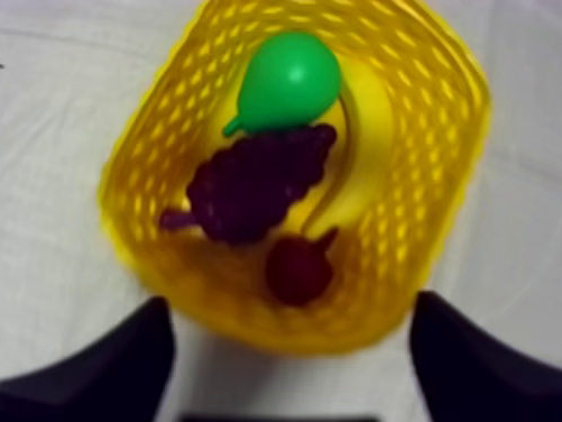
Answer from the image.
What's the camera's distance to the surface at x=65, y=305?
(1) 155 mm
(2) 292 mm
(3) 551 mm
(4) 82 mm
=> (2) 292 mm
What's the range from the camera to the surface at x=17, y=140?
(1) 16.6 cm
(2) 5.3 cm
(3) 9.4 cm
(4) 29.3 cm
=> (4) 29.3 cm
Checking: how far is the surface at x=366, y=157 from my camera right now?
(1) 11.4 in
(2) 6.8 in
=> (1) 11.4 in
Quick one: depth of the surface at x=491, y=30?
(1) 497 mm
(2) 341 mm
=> (2) 341 mm
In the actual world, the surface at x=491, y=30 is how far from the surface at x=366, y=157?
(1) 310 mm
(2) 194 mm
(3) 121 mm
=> (2) 194 mm
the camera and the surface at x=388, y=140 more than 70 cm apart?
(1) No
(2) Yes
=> (1) No
